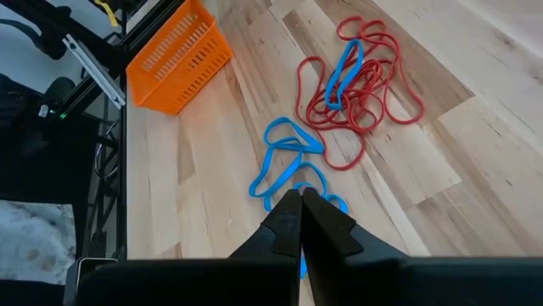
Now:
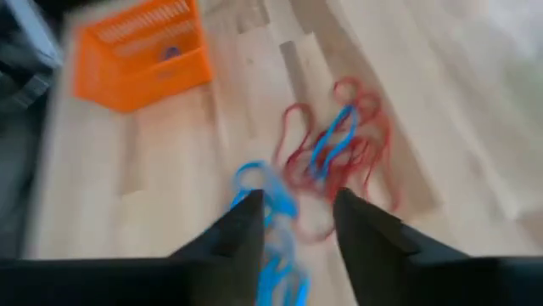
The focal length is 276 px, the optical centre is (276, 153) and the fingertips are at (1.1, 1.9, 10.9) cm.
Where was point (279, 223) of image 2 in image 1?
[310, 163]
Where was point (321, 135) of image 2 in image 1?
[331, 75]
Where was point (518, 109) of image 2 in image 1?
out of view
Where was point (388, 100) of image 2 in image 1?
[391, 21]
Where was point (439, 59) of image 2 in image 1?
out of view
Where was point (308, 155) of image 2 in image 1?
[324, 97]
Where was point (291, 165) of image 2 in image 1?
[310, 110]
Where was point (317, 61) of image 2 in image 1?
[318, 16]
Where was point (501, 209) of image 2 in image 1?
out of view
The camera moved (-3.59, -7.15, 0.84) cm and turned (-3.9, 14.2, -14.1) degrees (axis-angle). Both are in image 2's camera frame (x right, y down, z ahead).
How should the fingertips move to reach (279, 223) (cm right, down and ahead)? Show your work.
Same point in image 1: (310, 163)
Lens distortion: small
Corrected for the turn = (310, 163) rotated by (3.9, -14.2, 14.1) degrees = (241, 144)
Parallax in y = 144 - 223 = -79 px
Pixels from centre = 144 - 153 = -9 px
Depth = (focal length * move down - pixels from centre * move ahead) / parallax = (276 * (-7.15) - (-9) * 0.84) / (-79) = (-1973.4 - (-7.56)) / (-79) = -1965.84 / (-79) = 24.9 cm
Right of the camera = (x - centre x) * depth / focal length = (279 - 276) * 24.9 / 276 = 0.3 cm
Down from the camera = (y - centre y) * depth / focal length = (223 - 153) * 24.9 / 276 = 6.3 cm
Offset = (right, down, depth) - fingertips = (0.3, 6.3, 24.9) - (1.1, 1.9, 10.9) = (-0.8, 4.4, 14.0) cm
Would the fingertips close on that exact spot? no
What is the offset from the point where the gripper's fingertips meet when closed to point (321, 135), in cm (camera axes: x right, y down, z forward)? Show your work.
Same point in image 1: (331, 75)
Lens distortion: small
Corrected for the turn = (331, 75) rotated by (3.9, -14.2, 14.1) degrees = (282, 64)
Parallax in y = 64 - 135 = -71 px
Pixels from centre = 64 - 153 = -89 px
Depth = (focal length * move down - pixels from centre * move ahead) / parallax = (276 * (-7.15) - (-89) * 0.84) / (-71) = (-1973.4 - (-74.76)) / (-71) = -1898.64 / (-71) = 26.7 cm
Right of the camera = (x - centre x) * depth / focal length = (321 - 276) * 26.7 / 276 = 4.4 cm
Down from the camera = (y - centre y) * depth / focal length = (135 - 153) * 26.7 / 276 = -1.7 cm
Offset = (right, down, depth) - fingertips = (4.4, -1.7, 26.7) - (1.1, 1.9, 10.9) = (3.3, -3.6, 15.8) cm
Would the fingertips close on that exact spot? no
